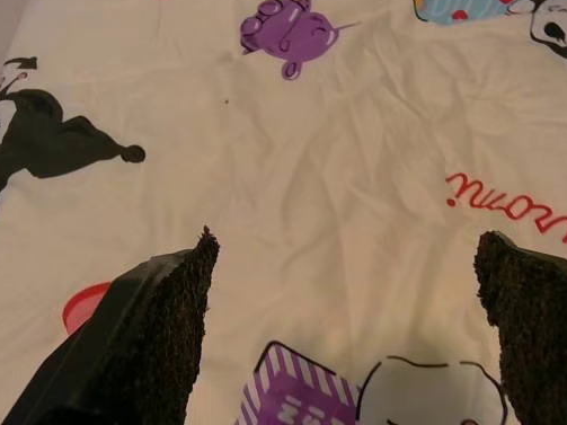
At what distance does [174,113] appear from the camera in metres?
0.394

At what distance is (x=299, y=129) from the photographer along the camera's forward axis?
365mm

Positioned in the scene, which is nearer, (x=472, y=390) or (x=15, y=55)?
(x=472, y=390)

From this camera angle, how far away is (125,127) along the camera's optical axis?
0.390 meters

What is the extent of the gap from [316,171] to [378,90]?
99 millimetres

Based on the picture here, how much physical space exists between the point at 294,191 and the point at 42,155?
0.706 feet

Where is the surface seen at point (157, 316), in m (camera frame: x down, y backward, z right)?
(0.017, -0.074, -0.020)

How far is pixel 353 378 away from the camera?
247mm

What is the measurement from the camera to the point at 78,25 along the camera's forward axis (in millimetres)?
488

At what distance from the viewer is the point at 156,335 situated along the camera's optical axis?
0.073 m

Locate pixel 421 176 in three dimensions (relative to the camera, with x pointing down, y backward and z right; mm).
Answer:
(-26, -326, 100)

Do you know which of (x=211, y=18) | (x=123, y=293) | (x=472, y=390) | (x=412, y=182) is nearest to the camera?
(x=123, y=293)

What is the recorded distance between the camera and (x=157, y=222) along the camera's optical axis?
32.8 centimetres

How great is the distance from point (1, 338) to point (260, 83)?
0.894ft

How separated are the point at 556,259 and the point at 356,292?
19.9cm

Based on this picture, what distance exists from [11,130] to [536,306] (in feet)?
1.444

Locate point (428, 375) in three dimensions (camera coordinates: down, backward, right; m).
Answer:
(0.090, -0.246, 0.080)

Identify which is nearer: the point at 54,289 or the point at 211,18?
the point at 54,289

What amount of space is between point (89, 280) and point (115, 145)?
0.123m

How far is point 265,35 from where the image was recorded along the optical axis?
43.7 centimetres

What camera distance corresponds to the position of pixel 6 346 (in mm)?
289

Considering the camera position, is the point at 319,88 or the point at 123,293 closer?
the point at 123,293

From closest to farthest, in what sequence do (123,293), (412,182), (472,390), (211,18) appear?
1. (123,293)
2. (472,390)
3. (412,182)
4. (211,18)
